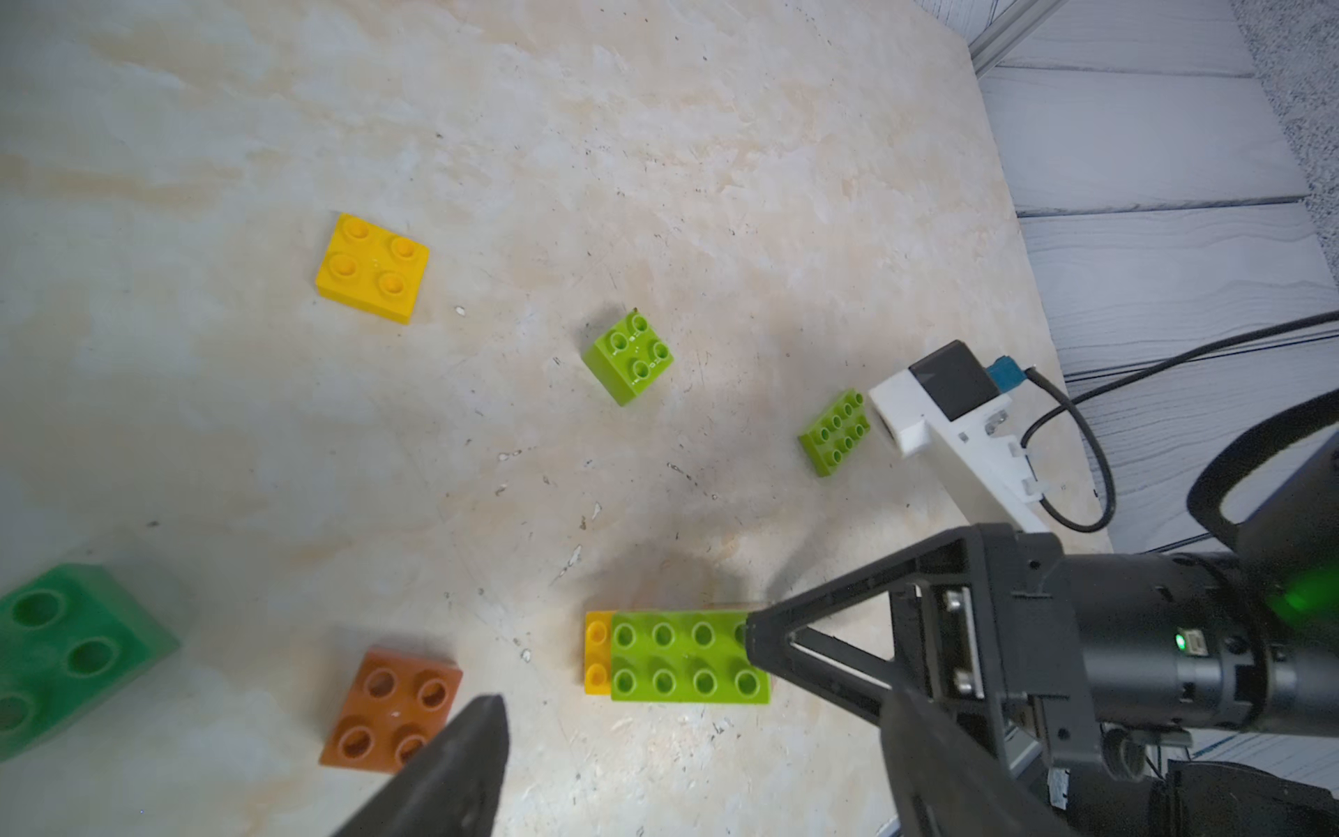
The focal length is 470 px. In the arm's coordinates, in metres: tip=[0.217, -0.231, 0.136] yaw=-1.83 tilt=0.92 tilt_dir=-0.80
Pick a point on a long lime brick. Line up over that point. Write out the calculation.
Long lime brick: pixel (687, 655)
Spot straight below the gripper: (522, 649)
Error right in the picture ≈ 0.058 m
Error up in the picture ≈ -0.002 m
Picture right, in the arm's axes = (cos(yaw), sin(yaw)) = (cos(-1.83), sin(-1.83)) = (-0.256, -0.967)
Picture up, in the arm's axes = (-sin(yaw), cos(yaw)) = (0.967, -0.256)
Move = error right × picture right + error up × picture up = 0.058 × (-0.256, -0.967) + (-0.002) × (0.967, -0.256) = (-0.017, -0.056) m
Target = tip + move = (0.217, -0.231) + (-0.017, -0.056) = (0.200, -0.287) m
Length of the move = √((-0.017)² + (-0.056)²) = 0.059 m
Lined up before moving (within 0.02 m)? 0.059 ≥ 0.02, so no
